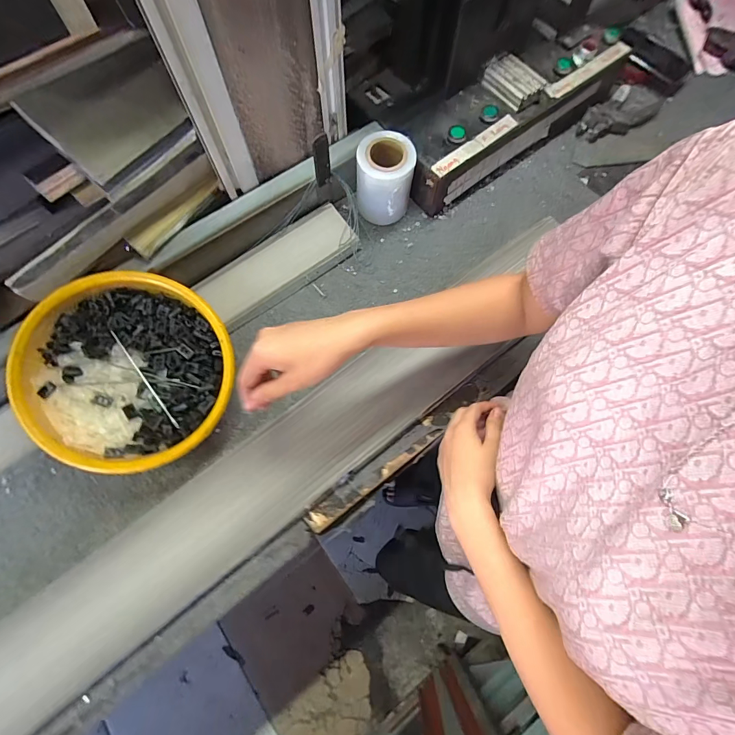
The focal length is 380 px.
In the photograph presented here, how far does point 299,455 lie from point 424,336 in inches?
9.02

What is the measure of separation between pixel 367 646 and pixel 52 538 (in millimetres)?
1096

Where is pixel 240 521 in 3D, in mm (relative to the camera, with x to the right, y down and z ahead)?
(-156, 189, 463)

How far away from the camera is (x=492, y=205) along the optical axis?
633 mm

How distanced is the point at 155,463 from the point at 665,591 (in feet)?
1.537

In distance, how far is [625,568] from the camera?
20.3cm

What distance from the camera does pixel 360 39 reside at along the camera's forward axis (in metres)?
0.546

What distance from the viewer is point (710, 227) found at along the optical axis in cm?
21.3

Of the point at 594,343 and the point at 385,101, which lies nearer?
the point at 594,343

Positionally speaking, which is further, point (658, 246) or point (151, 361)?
point (151, 361)

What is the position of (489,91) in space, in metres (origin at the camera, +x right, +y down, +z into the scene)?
(0.194, -0.438, 0.598)

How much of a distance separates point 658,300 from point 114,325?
0.542 m

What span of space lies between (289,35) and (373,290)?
12.38 inches

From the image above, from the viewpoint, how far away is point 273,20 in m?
0.381

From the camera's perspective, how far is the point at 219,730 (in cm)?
113.9

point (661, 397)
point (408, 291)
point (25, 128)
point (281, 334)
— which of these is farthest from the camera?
point (408, 291)

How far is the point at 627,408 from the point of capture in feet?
0.765

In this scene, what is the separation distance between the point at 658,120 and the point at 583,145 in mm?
164

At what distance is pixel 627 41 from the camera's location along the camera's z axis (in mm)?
650

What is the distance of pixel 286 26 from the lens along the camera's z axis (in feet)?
1.293

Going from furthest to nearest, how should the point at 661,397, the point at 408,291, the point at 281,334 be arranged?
1. the point at 408,291
2. the point at 281,334
3. the point at 661,397

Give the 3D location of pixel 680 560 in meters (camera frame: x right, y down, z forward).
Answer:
(0.155, 0.095, 0.186)

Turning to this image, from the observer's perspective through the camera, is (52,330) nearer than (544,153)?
Yes
